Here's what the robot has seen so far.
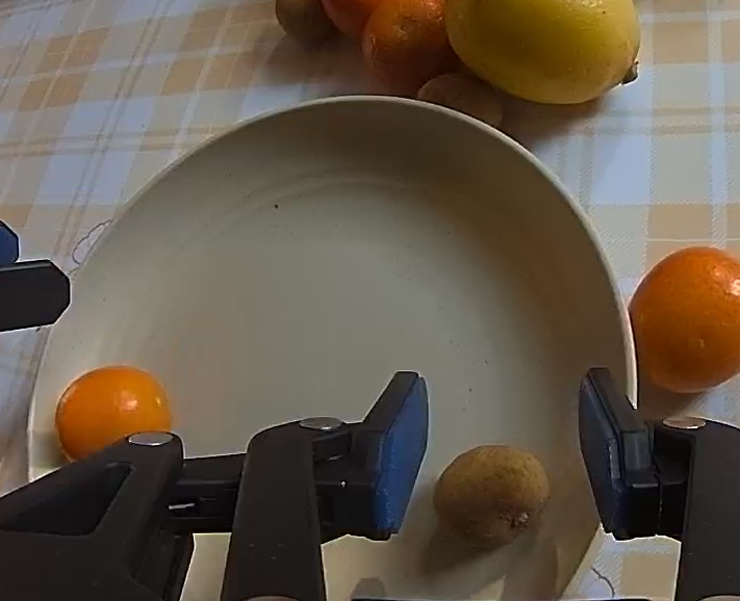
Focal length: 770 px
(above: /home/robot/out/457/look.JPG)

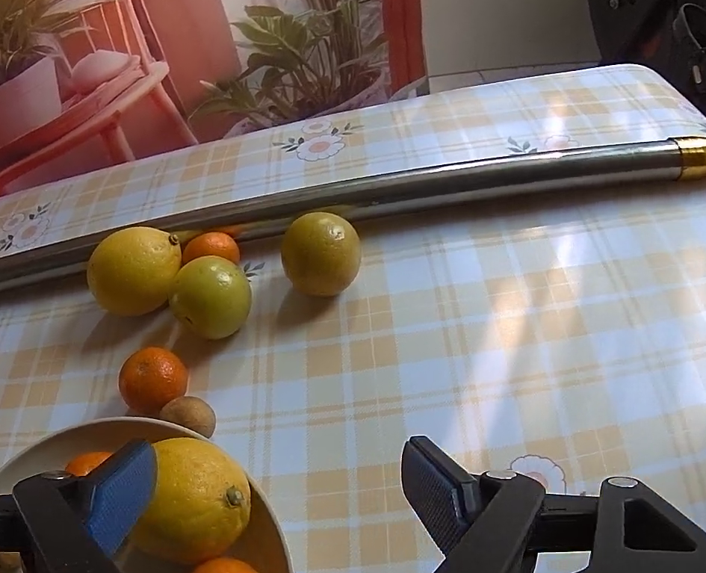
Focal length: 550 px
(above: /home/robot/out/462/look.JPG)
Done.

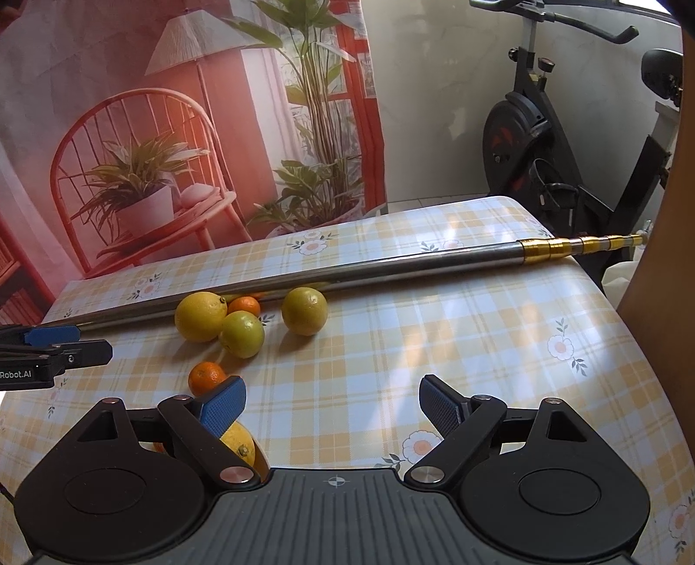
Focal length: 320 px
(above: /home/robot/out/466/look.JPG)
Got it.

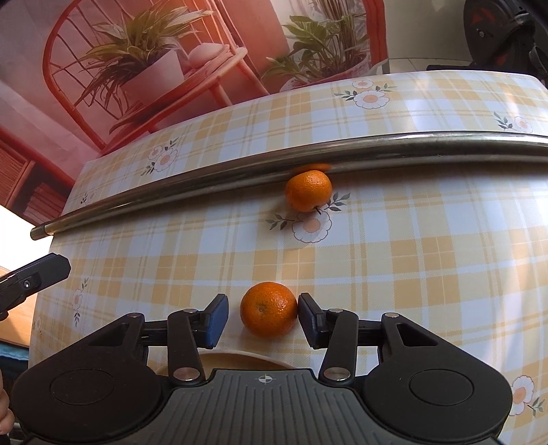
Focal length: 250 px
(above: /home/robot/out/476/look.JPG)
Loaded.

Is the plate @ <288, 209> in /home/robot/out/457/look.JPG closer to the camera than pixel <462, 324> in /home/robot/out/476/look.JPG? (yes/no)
No
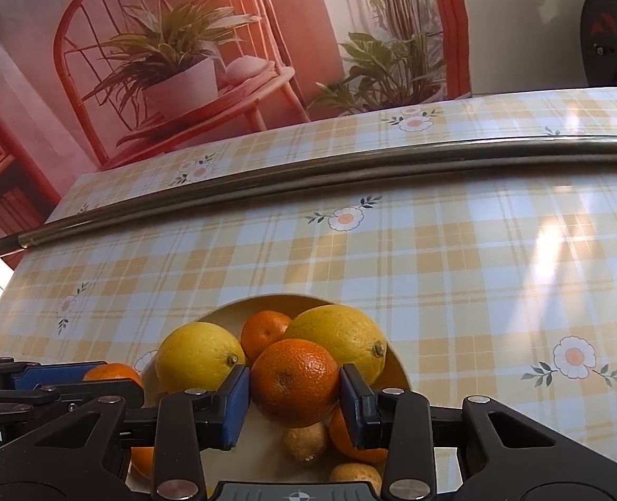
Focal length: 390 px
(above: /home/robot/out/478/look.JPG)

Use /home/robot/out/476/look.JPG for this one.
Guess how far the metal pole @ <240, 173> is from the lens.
21.5 cm
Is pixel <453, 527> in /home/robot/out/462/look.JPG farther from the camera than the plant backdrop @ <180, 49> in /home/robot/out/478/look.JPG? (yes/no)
No
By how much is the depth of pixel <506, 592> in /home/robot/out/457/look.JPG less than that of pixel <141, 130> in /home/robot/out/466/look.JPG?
33.6 cm
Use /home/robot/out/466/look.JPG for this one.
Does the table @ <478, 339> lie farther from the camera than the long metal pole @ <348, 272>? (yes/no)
No
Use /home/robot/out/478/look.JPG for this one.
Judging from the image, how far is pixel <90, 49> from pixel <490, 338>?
70.7 cm
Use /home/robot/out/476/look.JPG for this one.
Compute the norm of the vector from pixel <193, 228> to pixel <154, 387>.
20.3 cm
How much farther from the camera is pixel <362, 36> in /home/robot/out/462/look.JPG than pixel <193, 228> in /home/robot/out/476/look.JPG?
65.3 cm
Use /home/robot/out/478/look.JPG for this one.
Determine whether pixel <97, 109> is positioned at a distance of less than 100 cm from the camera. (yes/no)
Yes
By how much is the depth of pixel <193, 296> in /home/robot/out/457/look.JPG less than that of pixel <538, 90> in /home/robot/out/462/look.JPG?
18.3 cm
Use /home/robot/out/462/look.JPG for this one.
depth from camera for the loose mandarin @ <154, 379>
27.3 cm
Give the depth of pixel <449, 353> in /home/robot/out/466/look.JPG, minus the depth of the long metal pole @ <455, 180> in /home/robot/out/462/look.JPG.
-6.2 cm
